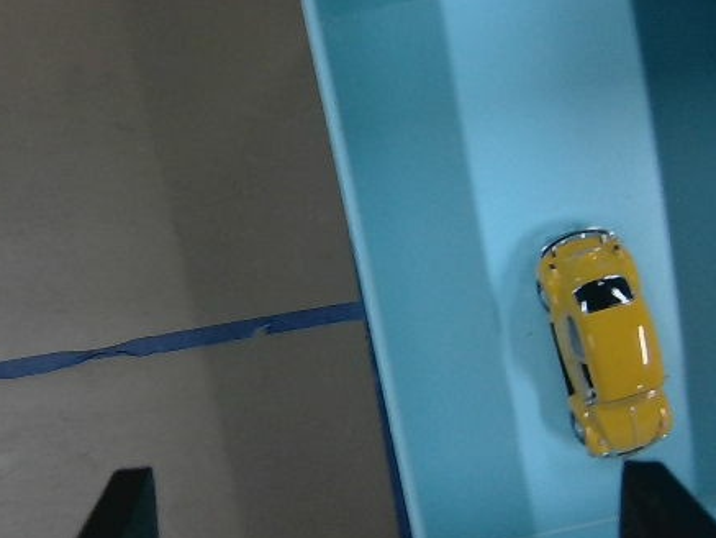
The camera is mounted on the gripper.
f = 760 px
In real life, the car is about 0.11 m long.
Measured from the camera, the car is 0.37 m away.
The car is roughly 0.05 m across.
